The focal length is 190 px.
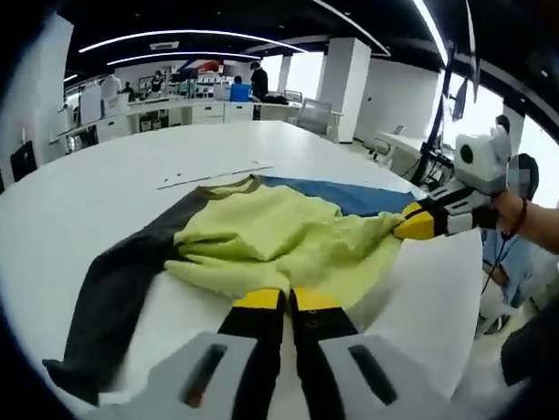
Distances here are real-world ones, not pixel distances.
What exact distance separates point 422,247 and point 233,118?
2373 mm

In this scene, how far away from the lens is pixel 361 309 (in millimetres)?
196

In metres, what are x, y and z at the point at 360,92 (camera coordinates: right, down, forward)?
(1.900, -2.770, 3.663)

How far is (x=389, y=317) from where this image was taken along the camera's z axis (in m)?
0.187

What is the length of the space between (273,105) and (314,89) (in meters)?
3.307

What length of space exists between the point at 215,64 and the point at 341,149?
6.407 m

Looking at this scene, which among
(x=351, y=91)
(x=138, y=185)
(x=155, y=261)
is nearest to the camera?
(x=155, y=261)

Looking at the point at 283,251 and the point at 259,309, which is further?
the point at 283,251

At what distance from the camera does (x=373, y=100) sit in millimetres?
4025

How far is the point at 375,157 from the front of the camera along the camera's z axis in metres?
2.834

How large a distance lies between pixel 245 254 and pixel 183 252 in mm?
80

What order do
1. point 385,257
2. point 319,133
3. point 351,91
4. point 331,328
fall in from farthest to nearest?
point 351,91 > point 319,133 > point 385,257 > point 331,328

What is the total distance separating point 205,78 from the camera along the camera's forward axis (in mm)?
4293

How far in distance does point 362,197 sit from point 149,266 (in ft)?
1.442

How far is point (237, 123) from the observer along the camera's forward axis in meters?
0.913

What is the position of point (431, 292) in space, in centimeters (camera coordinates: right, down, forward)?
(24.3, 13.4, 21.6)

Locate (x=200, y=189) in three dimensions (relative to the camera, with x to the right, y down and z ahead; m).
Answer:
(-0.152, -0.038, 0.348)

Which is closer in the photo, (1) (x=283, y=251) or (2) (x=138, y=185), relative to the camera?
(1) (x=283, y=251)

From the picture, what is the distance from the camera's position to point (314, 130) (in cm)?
259.4

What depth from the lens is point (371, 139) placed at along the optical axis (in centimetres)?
444.1

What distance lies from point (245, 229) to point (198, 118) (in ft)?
7.097

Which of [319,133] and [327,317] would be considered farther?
[319,133]

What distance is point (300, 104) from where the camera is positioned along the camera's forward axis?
9.434 ft
